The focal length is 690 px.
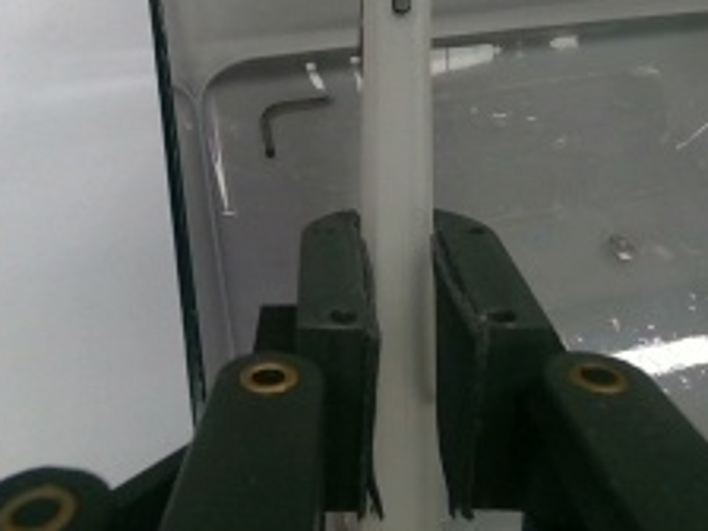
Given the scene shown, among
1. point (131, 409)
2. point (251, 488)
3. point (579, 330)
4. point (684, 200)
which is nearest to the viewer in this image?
point (251, 488)

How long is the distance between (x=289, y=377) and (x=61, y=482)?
0.079ft

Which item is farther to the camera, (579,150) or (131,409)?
(579,150)

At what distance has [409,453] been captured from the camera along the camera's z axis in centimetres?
9.1

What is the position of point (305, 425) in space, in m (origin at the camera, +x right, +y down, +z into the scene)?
(-0.005, 0.015, 0.066)

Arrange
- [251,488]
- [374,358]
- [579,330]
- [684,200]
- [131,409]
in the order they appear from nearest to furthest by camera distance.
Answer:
[251,488]
[374,358]
[131,409]
[579,330]
[684,200]

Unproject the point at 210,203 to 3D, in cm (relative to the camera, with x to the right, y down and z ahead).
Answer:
(-4.0, -1.7, 19.0)

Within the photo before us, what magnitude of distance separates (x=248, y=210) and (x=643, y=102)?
0.431ft

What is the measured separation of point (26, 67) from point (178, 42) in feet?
0.15

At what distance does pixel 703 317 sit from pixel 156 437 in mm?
149

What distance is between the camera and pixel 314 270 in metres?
0.09

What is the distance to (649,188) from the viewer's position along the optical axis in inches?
8.21

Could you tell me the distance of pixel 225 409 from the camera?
6.8 cm

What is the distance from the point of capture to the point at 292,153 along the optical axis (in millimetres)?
199

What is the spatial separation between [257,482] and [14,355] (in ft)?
0.44

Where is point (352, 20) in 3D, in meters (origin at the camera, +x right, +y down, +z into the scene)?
(-0.001, -0.081, 0.221)

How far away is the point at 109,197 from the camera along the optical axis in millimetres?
188

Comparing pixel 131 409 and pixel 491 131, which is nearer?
pixel 131 409

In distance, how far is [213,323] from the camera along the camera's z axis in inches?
6.93

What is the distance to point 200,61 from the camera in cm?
20.9

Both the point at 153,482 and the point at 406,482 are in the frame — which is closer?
the point at 153,482

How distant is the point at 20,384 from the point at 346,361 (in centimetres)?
11.9

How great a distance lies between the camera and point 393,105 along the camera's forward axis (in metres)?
0.10
